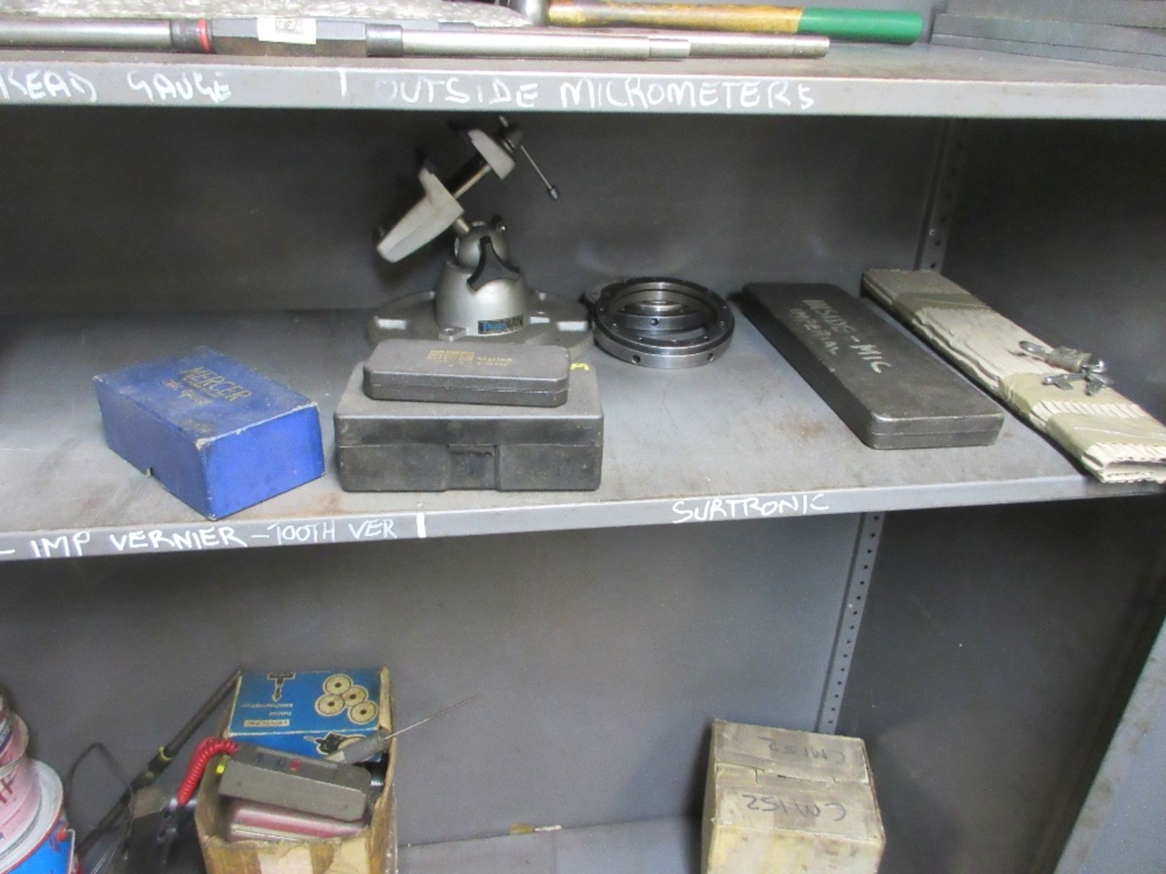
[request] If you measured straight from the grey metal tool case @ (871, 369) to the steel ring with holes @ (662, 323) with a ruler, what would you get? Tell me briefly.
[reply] Somewhere around 0.206 m.
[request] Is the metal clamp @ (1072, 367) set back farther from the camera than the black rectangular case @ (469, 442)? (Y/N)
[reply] Y
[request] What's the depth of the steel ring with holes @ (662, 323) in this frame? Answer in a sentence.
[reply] The camera is 1.117 m from the steel ring with holes @ (662, 323).
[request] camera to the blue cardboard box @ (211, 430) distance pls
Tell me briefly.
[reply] 0.819 m, roughly.
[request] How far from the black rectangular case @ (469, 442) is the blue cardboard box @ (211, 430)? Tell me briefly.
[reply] Around 0.184 m, point to point.
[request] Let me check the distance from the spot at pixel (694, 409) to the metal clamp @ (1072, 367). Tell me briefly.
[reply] Estimated: 0.339 m.
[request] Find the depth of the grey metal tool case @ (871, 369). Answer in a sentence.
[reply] The grey metal tool case @ (871, 369) sits about 1.028 m away.
